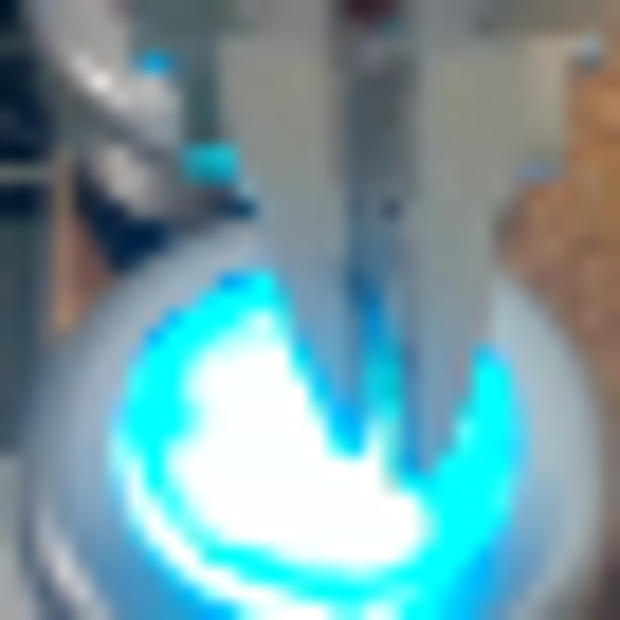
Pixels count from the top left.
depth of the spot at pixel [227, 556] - 20.3cm
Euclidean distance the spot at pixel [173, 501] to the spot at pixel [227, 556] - 0.9cm
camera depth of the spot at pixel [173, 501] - 20.6cm
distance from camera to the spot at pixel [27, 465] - 21.6cm
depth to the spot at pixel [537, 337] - 21.9cm
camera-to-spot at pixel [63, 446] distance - 21.3cm
